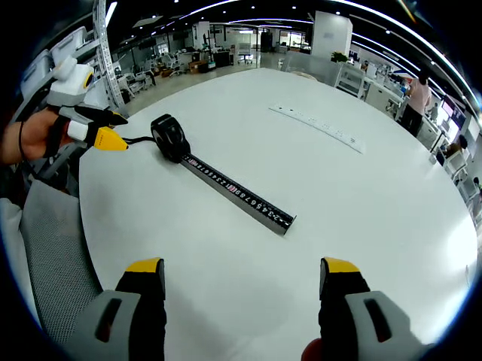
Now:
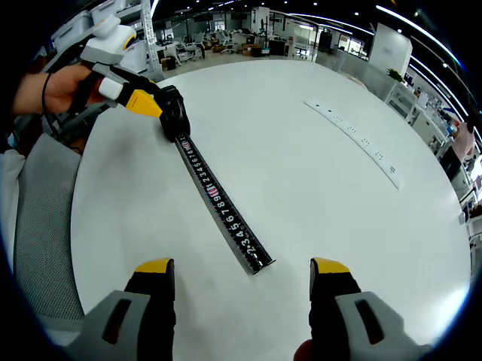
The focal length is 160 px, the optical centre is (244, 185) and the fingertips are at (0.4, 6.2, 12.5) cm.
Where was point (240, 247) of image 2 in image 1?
[269, 217]
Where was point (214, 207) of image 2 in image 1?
[239, 199]
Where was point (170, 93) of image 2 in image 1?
[169, 121]
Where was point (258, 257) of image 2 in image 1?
[283, 220]
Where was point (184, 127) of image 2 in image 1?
[186, 148]
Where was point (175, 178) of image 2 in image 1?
[193, 193]
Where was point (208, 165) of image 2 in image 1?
[220, 172]
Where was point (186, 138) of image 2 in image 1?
[190, 156]
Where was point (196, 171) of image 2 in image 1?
[213, 178]
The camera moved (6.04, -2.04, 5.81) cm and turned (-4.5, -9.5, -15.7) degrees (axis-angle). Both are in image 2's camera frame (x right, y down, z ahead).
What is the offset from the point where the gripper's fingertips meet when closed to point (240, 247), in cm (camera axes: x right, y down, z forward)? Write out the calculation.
Match in image 1: (269, 217)
Lens distortion: small
Without the rotation = (269, 217) rotated by (4.5, 9.5, 15.7) degrees = (288, 214)
Shift in x = 288 - 240 = 48 px
Pixels from centre = 288 - 244 = 44 px
Depth = (focal length × move right - pixels from centre × move ahead) / shift = (160 × 6.04 - 44 × 5.81) / 48 = (966.4 - 255.64) / 48 = 710.76 / 48 = 14.8 cm
Right of the camera ≈ -0.3 cm
Down from the camera ≈ 6.0 cm
Offset = (right, down, depth) - fingertips = (-0.3, 6.0, 14.8) - (0.4, 6.2, 12.5) = (-0.7, -0.2, 2.3) cm
Between the fingers? no
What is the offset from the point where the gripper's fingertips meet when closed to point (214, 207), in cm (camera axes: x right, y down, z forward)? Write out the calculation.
Match in image 1: (239, 199)
Lens distortion: small
Without the rotation = (239, 199) rotated by (4.5, 9.5, 15.7) degrees = (263, 188)
Shift in x = 263 - 214 = 49 px
Pixels from centre = 263 - 244 = 19 px
Depth = (focal length × move right - pixels from centre × move ahead) / shift = (160 × 6.04 - 19 × 5.81) / 49 = (966.4 - 110.39) / 49 = 856.01 / 49 = 17.5 cm
Right of the camera = (x - centre x) × depth / focal length = (214 - 244) × 17.5 / 160 = -3.3 cm
Down from the camera = (y - centre y) × depth / focal length = (207 - 185) × 17.5 / 160 = 2.4 cm
Offset = (right, down, depth) - fingertips = (-3.3, 2.4, 17.5) - (0.4, 6.2, 12.5) = (-3.7, -3.8, 5.0) cm
Between the fingers? no
